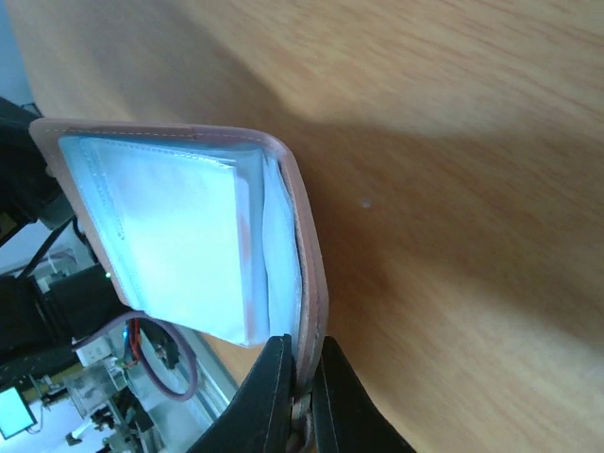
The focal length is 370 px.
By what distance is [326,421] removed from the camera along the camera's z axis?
0.198 ft

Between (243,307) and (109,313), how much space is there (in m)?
0.268

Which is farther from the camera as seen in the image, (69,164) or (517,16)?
(69,164)

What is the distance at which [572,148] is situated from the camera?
0.217ft

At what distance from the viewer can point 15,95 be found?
0.491 meters

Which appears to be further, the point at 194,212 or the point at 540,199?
the point at 194,212

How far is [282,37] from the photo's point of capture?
10.8 centimetres

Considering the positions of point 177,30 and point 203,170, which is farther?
point 177,30

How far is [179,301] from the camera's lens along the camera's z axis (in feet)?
0.535

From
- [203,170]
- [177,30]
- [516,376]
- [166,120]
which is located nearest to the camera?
[516,376]

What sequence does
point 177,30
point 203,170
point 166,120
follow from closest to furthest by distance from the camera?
point 203,170, point 177,30, point 166,120

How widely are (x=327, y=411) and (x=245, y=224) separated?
7.1 centimetres

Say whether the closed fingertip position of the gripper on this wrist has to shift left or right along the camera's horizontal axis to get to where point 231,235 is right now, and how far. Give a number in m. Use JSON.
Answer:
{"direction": "left", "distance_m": 0.023}

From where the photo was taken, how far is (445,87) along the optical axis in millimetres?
79

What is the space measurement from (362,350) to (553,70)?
0.343 feet

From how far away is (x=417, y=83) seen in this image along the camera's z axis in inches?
3.27

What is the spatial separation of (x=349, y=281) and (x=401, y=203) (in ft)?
0.128

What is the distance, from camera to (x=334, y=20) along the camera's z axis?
9.3 cm

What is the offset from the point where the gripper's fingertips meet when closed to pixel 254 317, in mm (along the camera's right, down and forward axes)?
(-19, 4, 53)

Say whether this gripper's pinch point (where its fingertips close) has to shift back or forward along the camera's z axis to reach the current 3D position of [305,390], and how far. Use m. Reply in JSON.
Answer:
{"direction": "back", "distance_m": 0.017}

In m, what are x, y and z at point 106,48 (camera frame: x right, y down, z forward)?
(-0.112, -0.101, 0.213)

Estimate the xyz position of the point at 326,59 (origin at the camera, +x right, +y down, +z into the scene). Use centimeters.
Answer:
(0.7, -4.4, 10.0)

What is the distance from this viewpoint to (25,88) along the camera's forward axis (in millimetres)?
488

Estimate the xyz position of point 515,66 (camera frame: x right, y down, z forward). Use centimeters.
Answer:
(4.0, -2.9, 6.8)

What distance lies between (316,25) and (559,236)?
0.077 m

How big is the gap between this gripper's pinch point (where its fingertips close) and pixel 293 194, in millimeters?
42

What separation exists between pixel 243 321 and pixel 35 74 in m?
0.394
